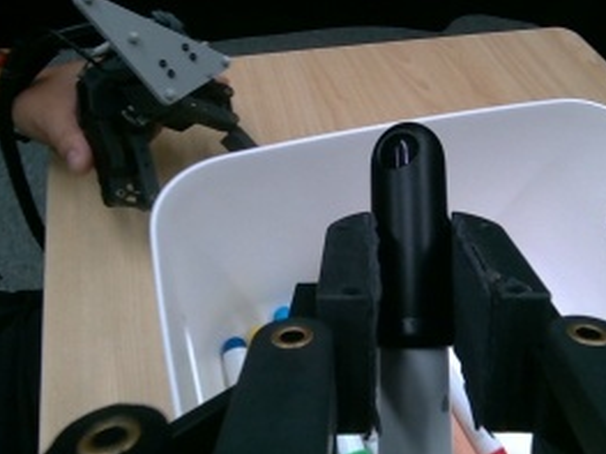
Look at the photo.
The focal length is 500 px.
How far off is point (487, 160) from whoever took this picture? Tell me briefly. The distance from the camera to point (487, 160) is 0.284 m.
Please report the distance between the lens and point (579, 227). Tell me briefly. The picture puts point (579, 227) at a depth of 0.298 m.
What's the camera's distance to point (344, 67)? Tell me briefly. The scene depth at point (344, 67) is 0.521 m.
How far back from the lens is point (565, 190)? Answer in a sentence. Relative to the camera, point (565, 190) sits at a depth of 0.297 m.
